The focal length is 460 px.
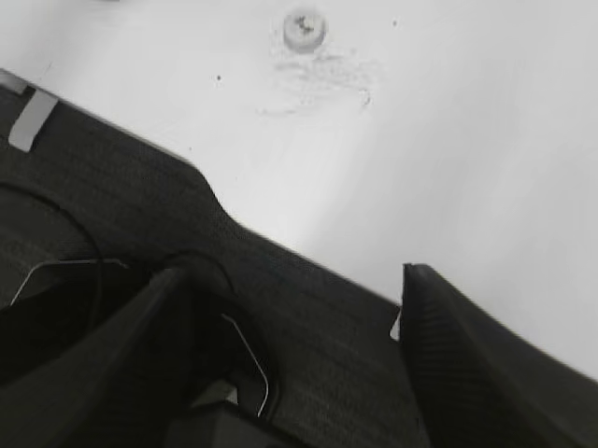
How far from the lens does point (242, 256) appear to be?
1.084 meters

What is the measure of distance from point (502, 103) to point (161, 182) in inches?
36.97

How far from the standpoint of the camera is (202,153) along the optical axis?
32.1 centimetres

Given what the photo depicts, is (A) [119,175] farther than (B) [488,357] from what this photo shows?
Yes

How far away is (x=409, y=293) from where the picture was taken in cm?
11.0

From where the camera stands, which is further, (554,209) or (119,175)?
(119,175)

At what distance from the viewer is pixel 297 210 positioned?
0.312 m

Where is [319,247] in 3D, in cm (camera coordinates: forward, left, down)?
(30.6, -1.2, 2.8)

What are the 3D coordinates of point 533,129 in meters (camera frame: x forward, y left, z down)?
(0.324, -0.162, -0.054)

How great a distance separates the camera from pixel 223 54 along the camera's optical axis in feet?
1.109

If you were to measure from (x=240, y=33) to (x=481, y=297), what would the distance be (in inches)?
9.90

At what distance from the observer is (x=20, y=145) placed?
1.160 metres

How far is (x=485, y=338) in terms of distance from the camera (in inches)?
3.29

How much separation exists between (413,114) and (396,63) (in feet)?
0.134

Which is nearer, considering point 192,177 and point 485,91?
point 485,91

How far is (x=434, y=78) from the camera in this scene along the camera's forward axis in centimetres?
33.3

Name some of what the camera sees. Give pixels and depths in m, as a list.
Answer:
- cap (306,28): 0.340 m

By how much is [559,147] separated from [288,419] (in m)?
0.876
